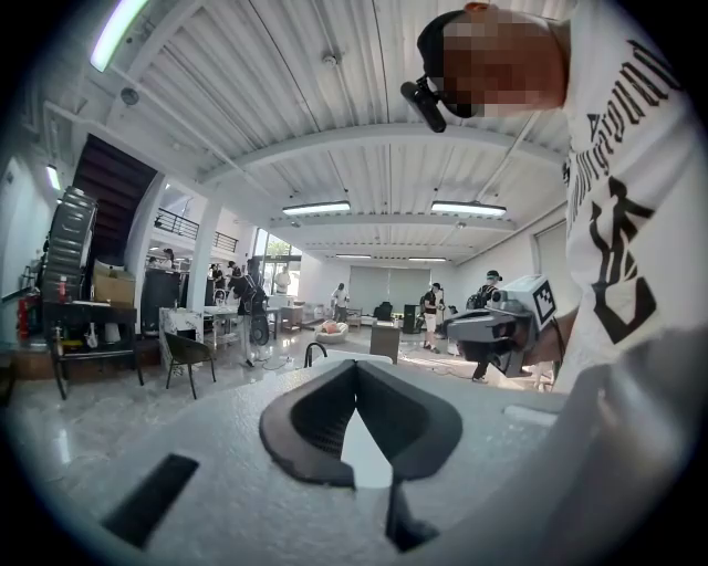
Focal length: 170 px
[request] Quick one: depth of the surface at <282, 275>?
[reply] 4.712 m
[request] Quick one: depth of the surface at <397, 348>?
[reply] 2.605 m
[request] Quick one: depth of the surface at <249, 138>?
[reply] 1.400 m
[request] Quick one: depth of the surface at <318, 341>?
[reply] 4.086 m
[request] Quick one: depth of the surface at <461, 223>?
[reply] 2.555 m
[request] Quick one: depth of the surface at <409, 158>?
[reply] 1.769 m
